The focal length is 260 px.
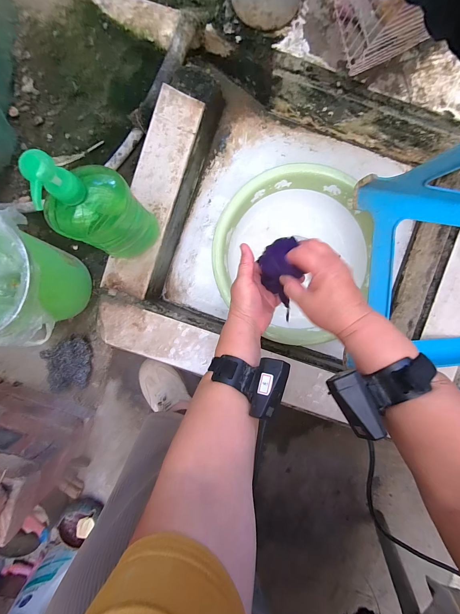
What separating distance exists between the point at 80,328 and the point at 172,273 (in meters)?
0.267

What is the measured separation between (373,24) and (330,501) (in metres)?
0.954

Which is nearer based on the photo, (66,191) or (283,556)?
(66,191)

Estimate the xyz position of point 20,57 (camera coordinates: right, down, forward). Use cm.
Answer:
(-48.2, -57.2, 62.5)

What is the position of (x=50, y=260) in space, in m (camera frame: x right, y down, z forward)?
(-0.335, -0.085, 0.492)

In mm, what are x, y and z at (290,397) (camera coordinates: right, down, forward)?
(125, 189, 520)

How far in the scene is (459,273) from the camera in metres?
0.506

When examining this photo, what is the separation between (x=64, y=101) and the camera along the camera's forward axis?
632 mm

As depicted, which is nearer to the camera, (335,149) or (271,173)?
(271,173)

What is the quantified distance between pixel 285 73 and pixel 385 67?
0.636ft

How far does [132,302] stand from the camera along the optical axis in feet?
1.755

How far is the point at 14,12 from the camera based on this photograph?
0.602 metres

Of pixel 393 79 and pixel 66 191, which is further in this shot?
pixel 393 79

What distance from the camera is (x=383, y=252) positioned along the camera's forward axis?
46.3cm

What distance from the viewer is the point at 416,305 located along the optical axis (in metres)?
0.546

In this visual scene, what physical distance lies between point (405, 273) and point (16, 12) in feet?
3.484

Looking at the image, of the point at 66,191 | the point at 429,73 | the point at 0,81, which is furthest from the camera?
the point at 0,81

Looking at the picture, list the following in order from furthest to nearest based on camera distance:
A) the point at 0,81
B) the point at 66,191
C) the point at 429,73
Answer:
the point at 0,81 > the point at 429,73 > the point at 66,191

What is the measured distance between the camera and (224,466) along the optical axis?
25.1 cm

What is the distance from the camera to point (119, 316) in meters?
0.536

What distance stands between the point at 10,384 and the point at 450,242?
1043mm

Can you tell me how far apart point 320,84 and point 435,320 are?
531mm

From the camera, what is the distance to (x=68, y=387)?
2.049ft
